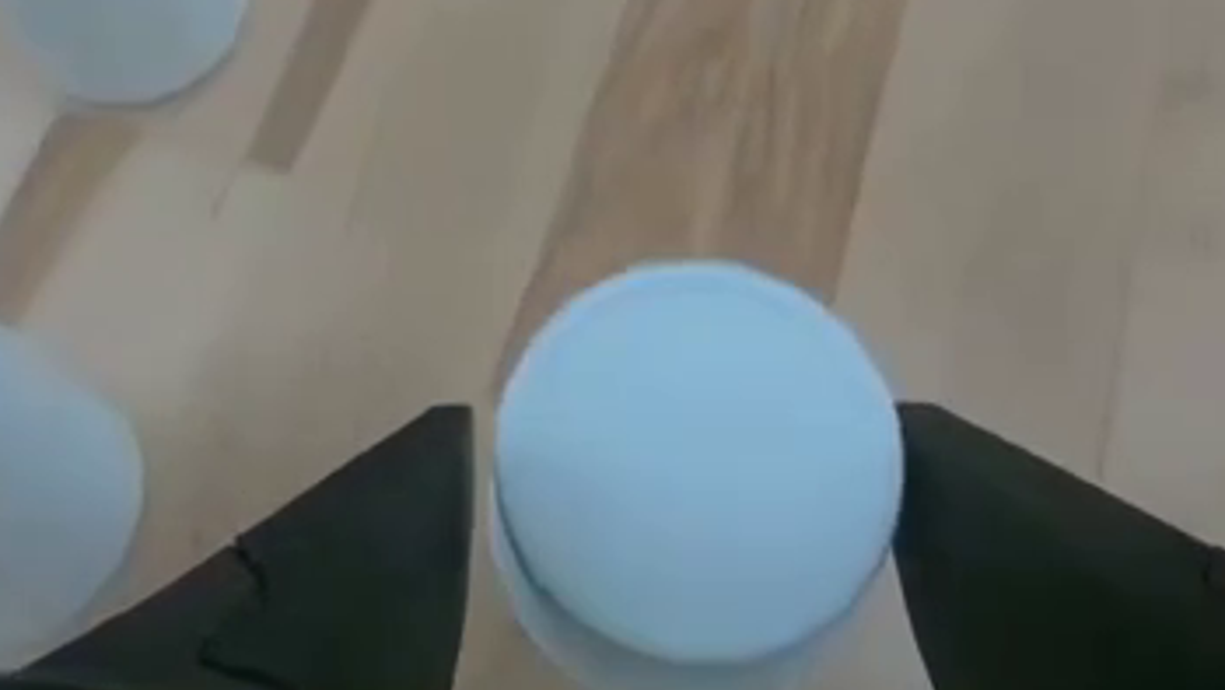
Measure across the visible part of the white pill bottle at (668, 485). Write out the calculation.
Actual size: about 3.5 cm
Opposite edges: (495, 485), (904, 485)
Size in pixels = 904 - 495 = 409 px
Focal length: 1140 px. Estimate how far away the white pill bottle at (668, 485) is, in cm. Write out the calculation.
Distance = focal length * actual size / size in pixels = 1140 * 3.5 / 409 = 9.8 cm
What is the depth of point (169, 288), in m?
0.181
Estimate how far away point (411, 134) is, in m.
0.191
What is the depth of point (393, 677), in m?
0.077
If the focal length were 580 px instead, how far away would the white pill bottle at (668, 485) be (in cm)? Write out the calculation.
Distance = focal length * actual size / size in pixels = 580 * 3.5 / 409 = 5.0 cm
